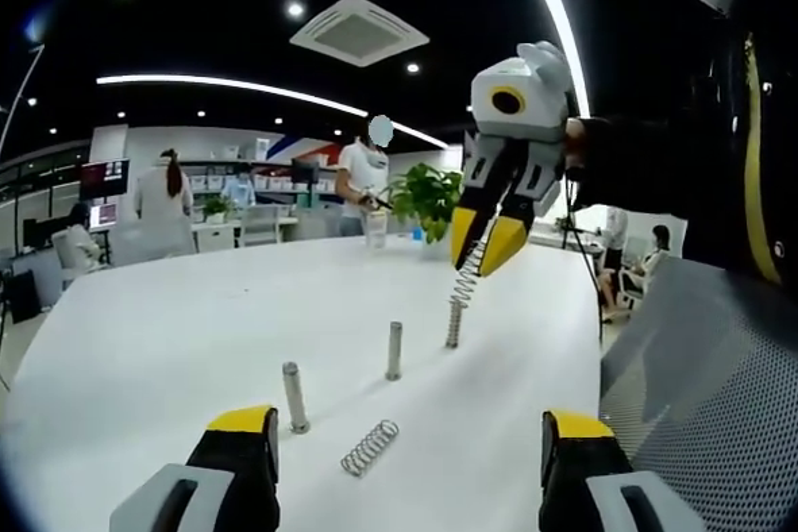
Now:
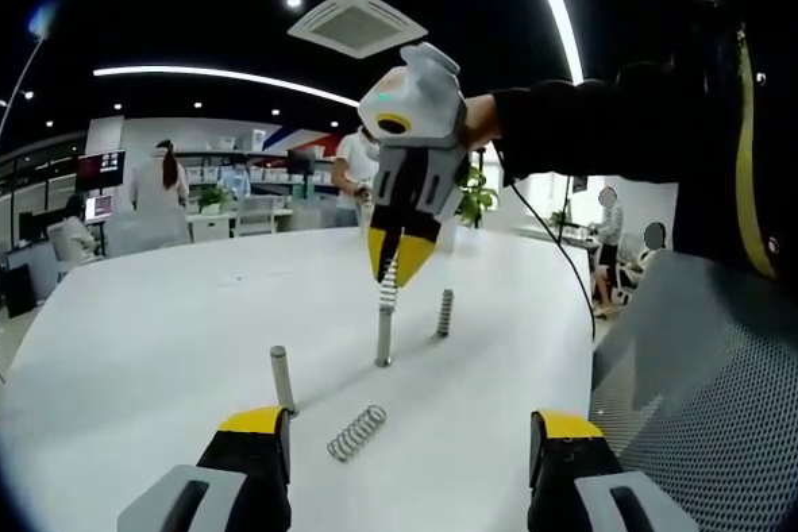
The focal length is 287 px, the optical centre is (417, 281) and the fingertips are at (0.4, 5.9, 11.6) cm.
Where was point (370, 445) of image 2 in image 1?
[383, 459]
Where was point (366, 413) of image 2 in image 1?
[378, 428]
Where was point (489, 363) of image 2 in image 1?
[499, 373]
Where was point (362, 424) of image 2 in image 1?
[375, 439]
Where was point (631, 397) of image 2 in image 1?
[638, 405]
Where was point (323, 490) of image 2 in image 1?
[337, 504]
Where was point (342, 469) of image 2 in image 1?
[355, 483]
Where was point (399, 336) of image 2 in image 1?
[409, 349]
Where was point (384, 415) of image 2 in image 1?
[396, 429]
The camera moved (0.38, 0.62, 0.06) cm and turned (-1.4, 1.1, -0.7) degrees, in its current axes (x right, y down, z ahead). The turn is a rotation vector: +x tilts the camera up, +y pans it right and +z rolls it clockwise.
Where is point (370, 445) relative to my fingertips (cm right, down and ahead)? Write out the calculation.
Match in image 1: (383, 459)
Lens distortion: too large to triangulate
Depth by eye ≈ 17.4 cm
Right of the camera ≈ -3.3 cm
Down from the camera ≈ 11.4 cm
From the fingertips = (right, down, depth) − fingertips = (-3.3, 11.4, 17.4) − (0.4, 5.9, 11.6) = (-3.7, 5.5, 5.8) cm
If I closed now, would that point be between the fingertips? no
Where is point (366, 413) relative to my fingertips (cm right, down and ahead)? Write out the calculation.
Match in image 1: (378, 428)
Lens distortion: too large to triangulate
Depth by eye ≈ 19.6 cm
Right of the camera ≈ -3.8 cm
Down from the camera ≈ 9.9 cm
From the fingertips = (right, down, depth) − fingertips = (-3.8, 9.9, 19.6) − (0.4, 5.9, 11.6) = (-4.2, 4.0, 8.0) cm
If I closed now, would that point be between the fingertips? no
